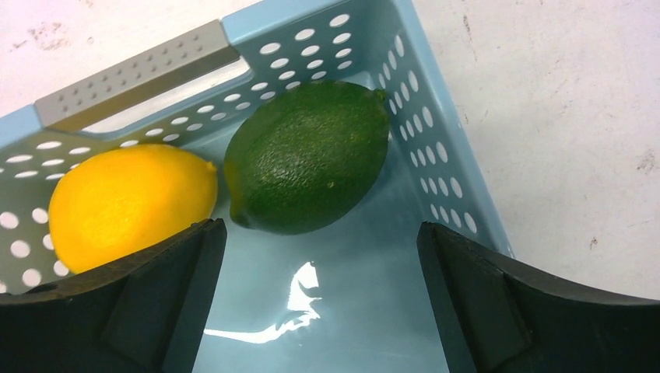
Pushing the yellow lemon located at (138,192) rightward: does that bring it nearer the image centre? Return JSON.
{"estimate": "yes"}
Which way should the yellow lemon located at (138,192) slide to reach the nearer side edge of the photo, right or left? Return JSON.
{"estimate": "left"}
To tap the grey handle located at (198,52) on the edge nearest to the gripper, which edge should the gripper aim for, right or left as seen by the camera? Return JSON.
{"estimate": "right"}
